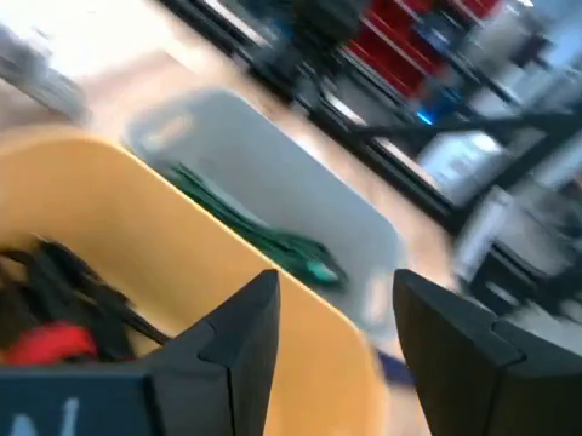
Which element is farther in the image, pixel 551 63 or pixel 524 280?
pixel 551 63

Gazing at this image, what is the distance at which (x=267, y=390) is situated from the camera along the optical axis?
8.7 centimetres

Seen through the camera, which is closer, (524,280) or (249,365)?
(249,365)

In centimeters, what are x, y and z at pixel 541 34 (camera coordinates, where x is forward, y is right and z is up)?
(354.0, 232.2, 170.3)

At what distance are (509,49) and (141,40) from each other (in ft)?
13.62

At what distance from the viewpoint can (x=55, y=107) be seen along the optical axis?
0.944 ft

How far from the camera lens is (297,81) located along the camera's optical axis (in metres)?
0.59

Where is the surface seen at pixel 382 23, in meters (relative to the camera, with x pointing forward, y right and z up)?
(3.929, 0.926, 1.963)

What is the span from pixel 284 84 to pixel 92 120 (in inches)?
12.56

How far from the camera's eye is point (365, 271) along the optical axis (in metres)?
0.33

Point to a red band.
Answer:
[50,343]

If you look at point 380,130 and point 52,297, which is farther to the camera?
point 380,130

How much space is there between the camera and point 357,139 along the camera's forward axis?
616 mm

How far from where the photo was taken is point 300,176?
1.088 feet

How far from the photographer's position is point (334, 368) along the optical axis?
0.713 feet

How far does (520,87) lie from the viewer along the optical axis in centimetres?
368.4

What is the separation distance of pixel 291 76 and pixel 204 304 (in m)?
0.44

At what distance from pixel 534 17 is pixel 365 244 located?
4.31 m
